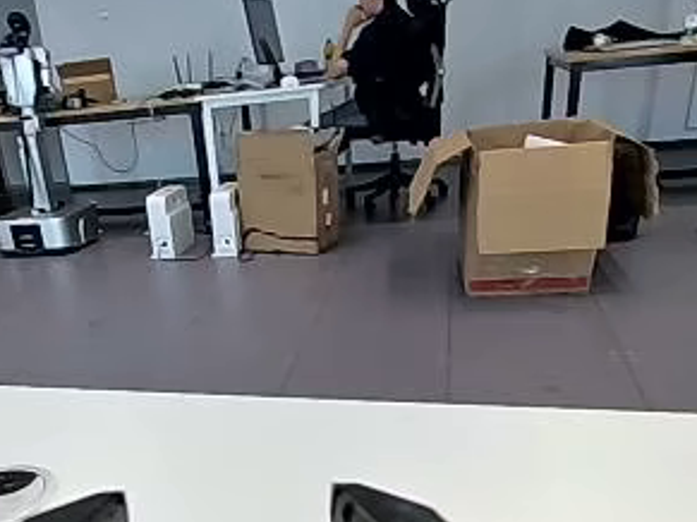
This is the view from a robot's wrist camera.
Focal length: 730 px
**Question:** Estimate how far from the lens the spot at pixel (x=63, y=439) is. Use a full sentence.
**Answer:** From the lens, the spot at pixel (x=63, y=439) is about 41.4 centimeters away.

**Question:** What is the distance between the camera and the spot at pixel (x=39, y=417)? Use a full sentence.
**Answer:** The distance from the camera to the spot at pixel (x=39, y=417) is 44.2 centimeters.

**Question:** I want to know how far the spot at pixel (x=104, y=520) is from the spot at pixel (x=216, y=420). Use a full sentence.
**Answer:** The distance of the spot at pixel (x=104, y=520) from the spot at pixel (x=216, y=420) is about 35.5 centimeters.

**Question:** Estimate the distance between the camera and the spot at pixel (x=106, y=499). Use a full sentence.
**Answer:** The photo places the spot at pixel (x=106, y=499) at a depth of 8.2 centimeters.

**Question:** distance the spot at pixel (x=233, y=415) and the spot at pixel (x=63, y=439)
Use a full sentence.
**Answer:** Between the spot at pixel (x=233, y=415) and the spot at pixel (x=63, y=439), the distance is 10.5 centimeters.

**Question:** Tell me the distance from the viewpoint to the spot at pixel (x=104, y=520). Use a full sentence.
**Answer:** The spot at pixel (x=104, y=520) has a depth from the camera of 7.9 centimeters.

**Question:** Find out if the spot at pixel (x=216, y=420) is farther than 20 centimeters from the camera
Write 1 for yes and 0 for no.
**Answer:** 1

**Question:** Less than 23 centimeters between the lens and the spot at pixel (x=197, y=425)? Write 1 for yes and 0 for no.
**Answer:** 0

